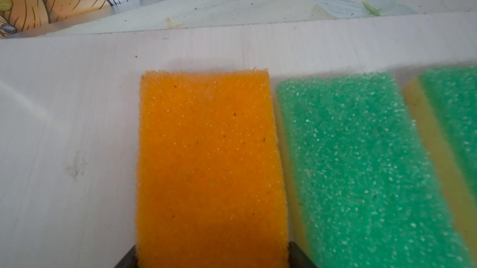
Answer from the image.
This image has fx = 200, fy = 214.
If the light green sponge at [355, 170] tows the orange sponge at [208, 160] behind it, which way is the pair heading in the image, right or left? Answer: right
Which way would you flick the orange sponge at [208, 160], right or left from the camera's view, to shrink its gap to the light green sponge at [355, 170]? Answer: right
